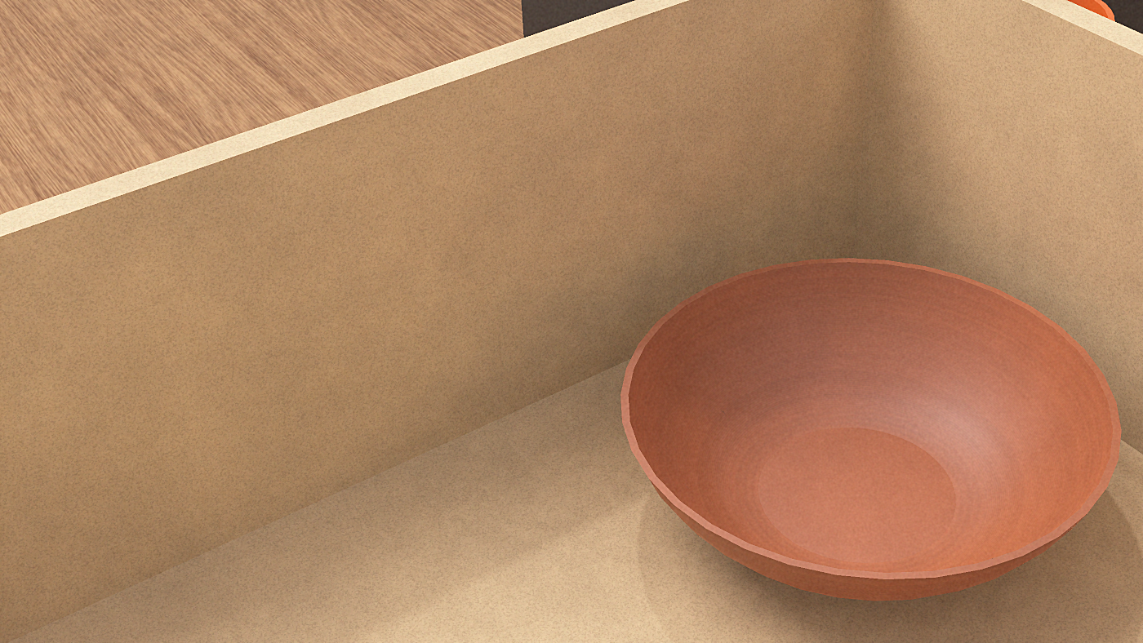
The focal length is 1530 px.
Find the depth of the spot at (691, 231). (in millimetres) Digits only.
677
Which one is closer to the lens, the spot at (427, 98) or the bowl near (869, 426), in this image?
spot at (427, 98)
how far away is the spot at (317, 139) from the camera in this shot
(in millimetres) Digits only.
543
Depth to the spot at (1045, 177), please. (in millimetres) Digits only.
620
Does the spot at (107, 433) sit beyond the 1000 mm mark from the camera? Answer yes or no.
no
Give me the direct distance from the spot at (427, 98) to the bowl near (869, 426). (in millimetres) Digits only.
234
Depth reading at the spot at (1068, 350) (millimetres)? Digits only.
608
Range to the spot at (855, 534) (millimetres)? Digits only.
597
